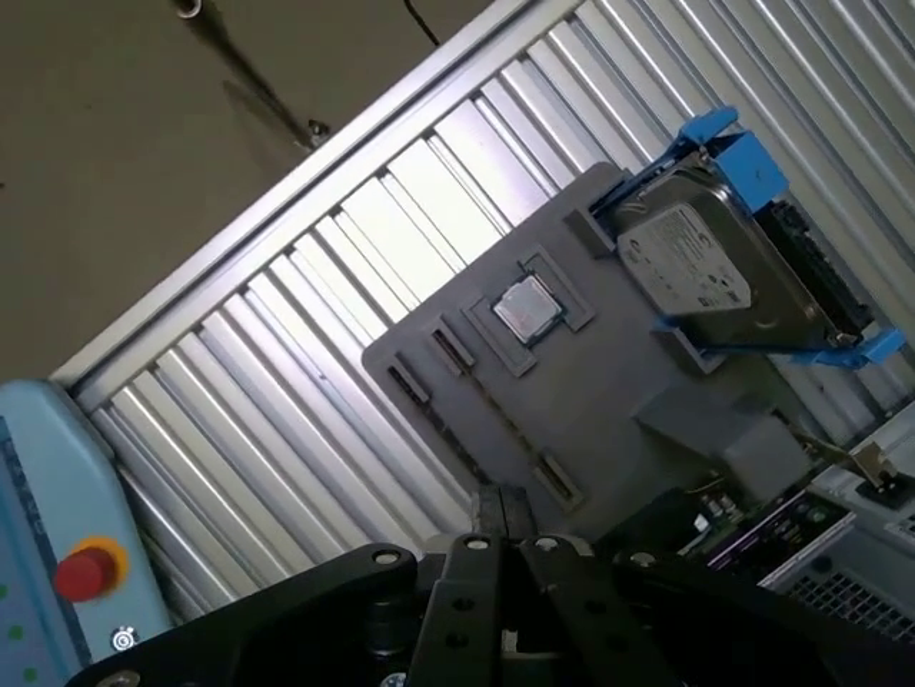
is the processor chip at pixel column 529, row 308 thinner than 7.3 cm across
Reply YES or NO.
YES
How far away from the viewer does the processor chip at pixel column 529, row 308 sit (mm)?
354 mm
